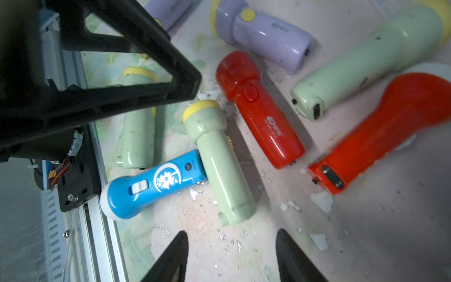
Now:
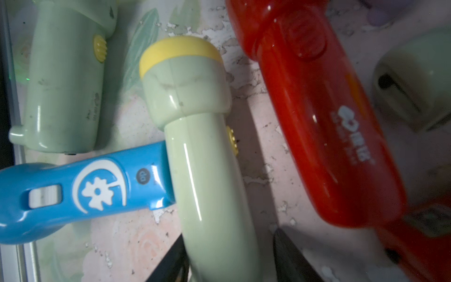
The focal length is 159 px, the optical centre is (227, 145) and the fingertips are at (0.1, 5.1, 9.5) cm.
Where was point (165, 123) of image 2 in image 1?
[197, 139]
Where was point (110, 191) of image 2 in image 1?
[172, 177]
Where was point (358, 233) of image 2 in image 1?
[302, 178]
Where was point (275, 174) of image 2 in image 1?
[255, 157]
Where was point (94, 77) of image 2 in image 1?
[152, 126]
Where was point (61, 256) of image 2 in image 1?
[136, 237]
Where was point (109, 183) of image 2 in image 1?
[171, 173]
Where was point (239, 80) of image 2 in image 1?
[229, 113]
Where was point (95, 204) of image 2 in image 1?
[165, 186]
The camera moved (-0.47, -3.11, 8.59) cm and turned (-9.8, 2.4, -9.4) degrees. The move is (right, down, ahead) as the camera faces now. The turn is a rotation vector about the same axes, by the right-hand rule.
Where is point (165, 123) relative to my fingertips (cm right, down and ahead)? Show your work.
Same point in image 1: (197, 139)
Lens distortion: small
Without the rotation = (197, 139) rotated by (9.8, -2.4, 9.4) degrees = (193, 106)
Disparity in x = 193 - 165 = 28 px
Pixels from centre = 193 - 227 = -34 px
Depth = (focal length × move right - pixels from centre × move ahead) / disparity = (159 × (-0.47) - (-34) × 8.59) / 28 = (-74.73 - (-292.06)) / 28 = 217.33 / 28 = 7.8 cm
Right of the camera = (x - centre x) × depth / focal length = (165 - 227) × 7.8 / 159 = -3.0 cm
Down from the camera = (y - centre y) × depth / focal length = (123 - 145) × 7.8 / 159 = -1.1 cm
Offset = (right, down, depth) - fingertips = (-3.0, -1.1, 7.8) - (0.1, 5.1, 9.5) = (-3.1, -6.2, -1.7) cm
Would the fingertips close on that exact spot? no
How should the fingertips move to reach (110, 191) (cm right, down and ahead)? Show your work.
Same point in image 1: (172, 177)
Lens distortion: small
Without the rotation = (172, 177) rotated by (9.8, -2.4, 9.4) degrees = (163, 140)
Disparity in x = 163 - 110 = 53 px
Pixels from centre = 163 - 227 = -64 px
Depth = (focal length × move right - pixels from centre × move ahead) / disparity = (159 × (-0.47) - (-64) × 8.59) / 53 = (-74.73 - (-549.76)) / 53 = 475.03 / 53 = 9.0 cm
Right of the camera ≈ -6.6 cm
Down from the camera ≈ 2.4 cm
Offset = (right, down, depth) - fingertips = (-6.6, 2.4, 9.0) - (0.1, 5.1, 9.5) = (-6.7, -2.7, -0.5) cm
Would the fingertips close on that exact spot? no
